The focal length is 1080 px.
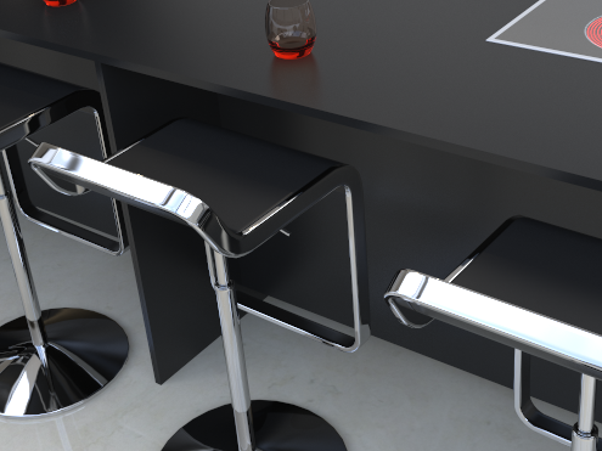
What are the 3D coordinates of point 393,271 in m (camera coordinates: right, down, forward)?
(0.20, 0.10, 2.39)

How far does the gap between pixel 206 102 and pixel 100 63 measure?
0.35 metres

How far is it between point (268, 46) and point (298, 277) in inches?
27.4

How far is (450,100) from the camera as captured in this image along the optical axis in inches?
71.8

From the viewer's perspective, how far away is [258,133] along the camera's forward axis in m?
2.44

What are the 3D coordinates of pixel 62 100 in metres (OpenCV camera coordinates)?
(-0.50, -0.26, 2.23)

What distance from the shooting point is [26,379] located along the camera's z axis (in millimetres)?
2570

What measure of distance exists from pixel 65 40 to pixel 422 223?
2.73 ft

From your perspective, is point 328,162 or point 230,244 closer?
point 230,244

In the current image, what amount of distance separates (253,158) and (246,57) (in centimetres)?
23

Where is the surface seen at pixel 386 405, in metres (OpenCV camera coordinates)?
(0.19, 0.41, 2.46)

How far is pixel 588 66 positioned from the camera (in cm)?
189

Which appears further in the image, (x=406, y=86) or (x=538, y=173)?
(x=406, y=86)

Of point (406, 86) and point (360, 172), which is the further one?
point (360, 172)

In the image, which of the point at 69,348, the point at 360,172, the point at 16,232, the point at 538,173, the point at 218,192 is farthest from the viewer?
the point at 69,348

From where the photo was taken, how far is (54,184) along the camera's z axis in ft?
6.21

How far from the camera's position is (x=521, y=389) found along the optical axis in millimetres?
1929

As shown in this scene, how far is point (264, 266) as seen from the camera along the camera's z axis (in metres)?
2.65

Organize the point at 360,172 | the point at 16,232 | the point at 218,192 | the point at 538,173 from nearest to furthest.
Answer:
the point at 538,173, the point at 218,192, the point at 360,172, the point at 16,232

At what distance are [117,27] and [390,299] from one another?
1.08 meters

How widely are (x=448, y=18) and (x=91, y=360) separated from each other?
120 centimetres

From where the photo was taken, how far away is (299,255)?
8.37 ft

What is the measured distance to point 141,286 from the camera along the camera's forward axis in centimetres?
243
